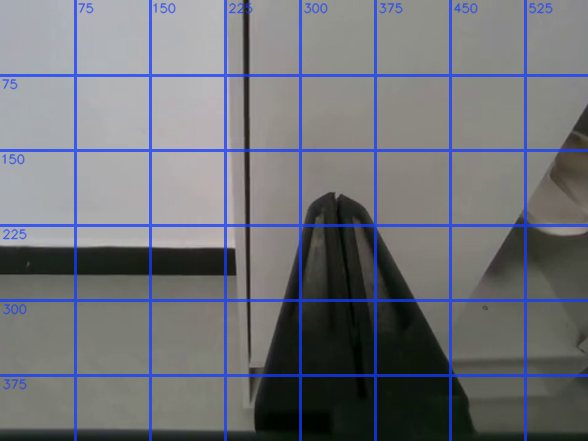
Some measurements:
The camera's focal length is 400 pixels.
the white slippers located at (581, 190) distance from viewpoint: 16.3 inches
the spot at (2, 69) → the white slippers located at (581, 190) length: 25.8 inches
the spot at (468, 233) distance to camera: 12.7 inches
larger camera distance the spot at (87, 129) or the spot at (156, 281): the spot at (156, 281)
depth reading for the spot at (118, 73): 18.7 inches
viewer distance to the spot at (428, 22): 8.2 inches
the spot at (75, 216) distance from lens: 24.1 inches
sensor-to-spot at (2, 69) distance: 18.4 inches
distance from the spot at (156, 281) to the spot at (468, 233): 20.8 inches
